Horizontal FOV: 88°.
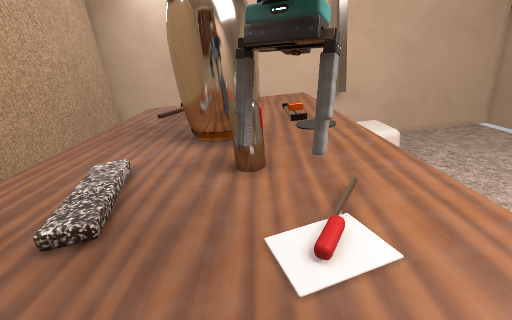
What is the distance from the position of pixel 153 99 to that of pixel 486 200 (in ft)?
9.786

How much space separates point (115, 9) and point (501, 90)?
409.2 cm

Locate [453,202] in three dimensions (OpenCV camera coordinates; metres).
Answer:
(0.287, 0.062, 0.384)

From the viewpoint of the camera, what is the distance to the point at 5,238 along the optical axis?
418 mm

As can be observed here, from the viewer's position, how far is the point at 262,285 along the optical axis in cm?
27.9

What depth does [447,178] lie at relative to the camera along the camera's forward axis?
0.452 metres

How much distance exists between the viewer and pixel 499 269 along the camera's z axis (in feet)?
0.877

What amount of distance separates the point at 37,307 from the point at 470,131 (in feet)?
12.004

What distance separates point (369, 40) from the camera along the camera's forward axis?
8.966 ft

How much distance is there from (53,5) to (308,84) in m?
2.312

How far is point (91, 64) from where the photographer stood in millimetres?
2428

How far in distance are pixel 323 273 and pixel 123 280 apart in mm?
228

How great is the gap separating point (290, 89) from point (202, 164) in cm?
243.3

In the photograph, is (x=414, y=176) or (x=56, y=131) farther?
(x=56, y=131)

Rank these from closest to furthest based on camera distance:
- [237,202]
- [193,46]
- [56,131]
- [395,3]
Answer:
[237,202] → [193,46] → [56,131] → [395,3]

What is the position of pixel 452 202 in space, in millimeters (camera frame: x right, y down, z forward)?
(286, 62, 384)

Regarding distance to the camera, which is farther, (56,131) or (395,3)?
(395,3)

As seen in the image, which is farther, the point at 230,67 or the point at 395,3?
the point at 395,3

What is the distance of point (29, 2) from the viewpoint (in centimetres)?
179.6

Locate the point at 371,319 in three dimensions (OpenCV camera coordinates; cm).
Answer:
(10.1, 14.0, 23.2)

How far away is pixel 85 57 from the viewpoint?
2.349m

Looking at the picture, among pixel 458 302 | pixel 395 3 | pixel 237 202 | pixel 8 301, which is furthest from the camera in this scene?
pixel 395 3

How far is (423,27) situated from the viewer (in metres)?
2.703
